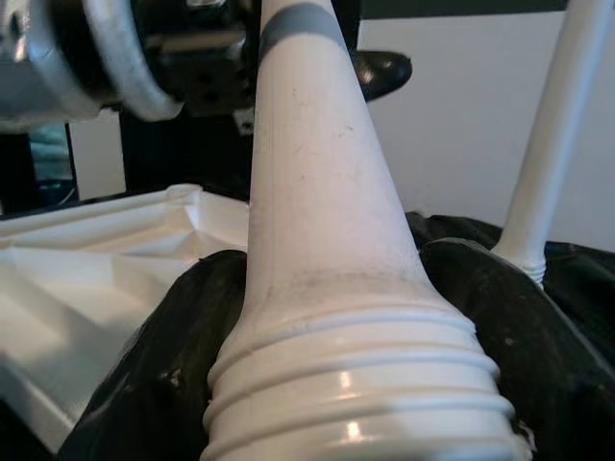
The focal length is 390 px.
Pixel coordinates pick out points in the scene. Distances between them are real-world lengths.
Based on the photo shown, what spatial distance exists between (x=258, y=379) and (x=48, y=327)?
290 mm

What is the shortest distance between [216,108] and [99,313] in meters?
0.238

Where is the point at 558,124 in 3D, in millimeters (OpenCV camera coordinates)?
(188, -75, 286)

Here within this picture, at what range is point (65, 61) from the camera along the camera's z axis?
0.412 feet

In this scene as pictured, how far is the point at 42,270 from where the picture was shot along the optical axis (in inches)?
13.90

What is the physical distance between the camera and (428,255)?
0.260 ft

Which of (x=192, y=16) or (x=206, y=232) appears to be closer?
(x=192, y=16)

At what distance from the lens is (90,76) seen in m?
0.131

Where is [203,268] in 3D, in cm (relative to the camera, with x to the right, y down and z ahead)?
(-1.9, 0.8, 7.2)

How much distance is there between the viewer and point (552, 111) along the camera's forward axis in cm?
28.8

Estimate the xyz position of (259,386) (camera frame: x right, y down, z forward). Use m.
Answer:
(-0.007, 0.023, 0.055)

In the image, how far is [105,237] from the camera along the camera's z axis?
46.0cm

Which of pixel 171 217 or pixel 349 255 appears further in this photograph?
pixel 171 217

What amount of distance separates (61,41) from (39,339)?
220 millimetres

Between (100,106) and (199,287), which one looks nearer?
(199,287)

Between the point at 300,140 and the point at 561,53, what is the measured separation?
0.973 feet

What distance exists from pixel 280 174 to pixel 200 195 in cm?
52.5

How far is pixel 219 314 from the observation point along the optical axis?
0.066 metres

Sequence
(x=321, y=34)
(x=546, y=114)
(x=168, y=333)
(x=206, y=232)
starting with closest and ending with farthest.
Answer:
(x=168, y=333) < (x=321, y=34) < (x=546, y=114) < (x=206, y=232)

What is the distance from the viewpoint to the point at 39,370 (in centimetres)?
23.4

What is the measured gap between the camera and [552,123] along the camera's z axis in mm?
289

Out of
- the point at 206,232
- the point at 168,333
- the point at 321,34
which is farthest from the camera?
the point at 206,232

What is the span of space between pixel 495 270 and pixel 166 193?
568mm
